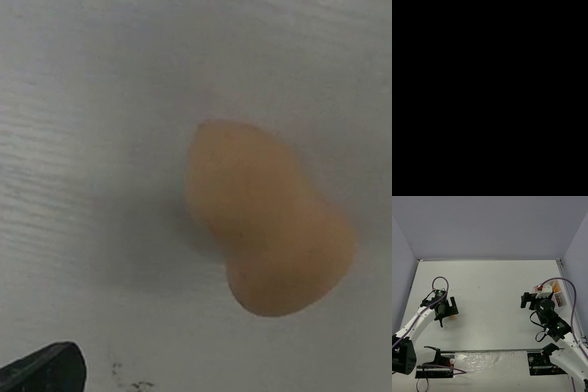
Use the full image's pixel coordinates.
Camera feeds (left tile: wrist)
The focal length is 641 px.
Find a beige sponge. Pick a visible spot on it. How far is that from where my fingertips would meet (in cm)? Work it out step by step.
Where the fingertips would meet: at (263, 357), depth ≈ 14.9 cm
Beige sponge: at (270, 217), depth ≈ 16.4 cm
Forward = object depth - fingertip depth = 16.4 - 14.9 = 1.5 cm
Right of the fingertips ≈ 0.1 cm
Down from the fingertips ≈ -3.4 cm
Total distance = √(forward² + right² + down²) = √(1.5² + 0.1² + (-3.4)²) = 3.7 cm
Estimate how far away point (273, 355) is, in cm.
21.5
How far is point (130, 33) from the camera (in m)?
0.169
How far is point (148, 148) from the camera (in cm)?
18.2
